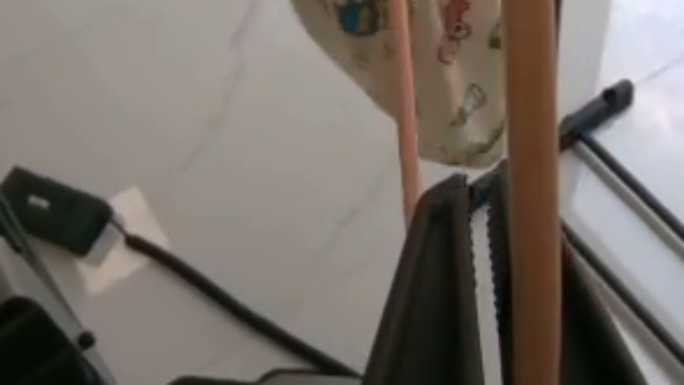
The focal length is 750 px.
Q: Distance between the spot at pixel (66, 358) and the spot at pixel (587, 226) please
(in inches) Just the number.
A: 35.2
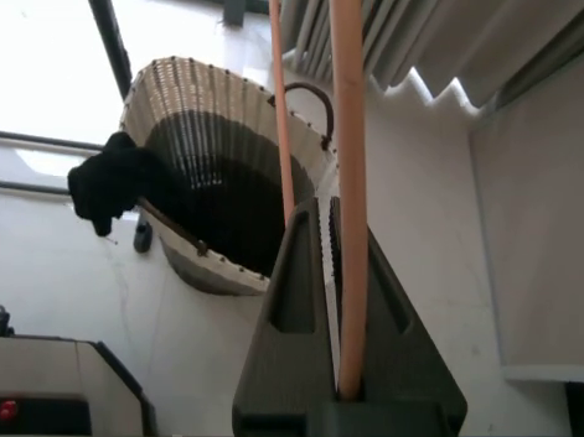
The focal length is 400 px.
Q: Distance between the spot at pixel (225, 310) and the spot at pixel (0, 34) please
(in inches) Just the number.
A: 38.9
